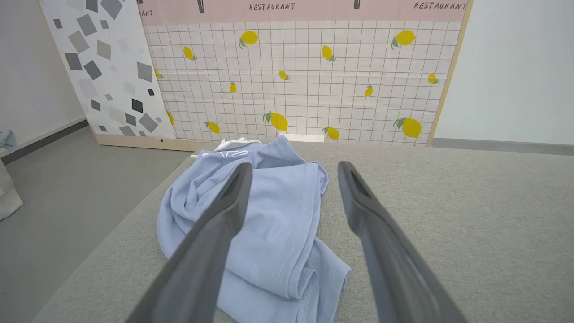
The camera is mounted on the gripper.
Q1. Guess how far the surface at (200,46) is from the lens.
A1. Estimated at 90.9 cm.

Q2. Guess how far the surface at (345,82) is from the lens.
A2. Estimated at 89.2 cm.

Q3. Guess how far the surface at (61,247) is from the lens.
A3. Estimated at 70.6 cm.

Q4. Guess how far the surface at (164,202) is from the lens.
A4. Estimated at 28.1 cm.

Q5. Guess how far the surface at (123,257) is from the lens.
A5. Estimated at 26.8 cm.

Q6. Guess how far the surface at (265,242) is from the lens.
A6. Estimated at 24.1 cm.

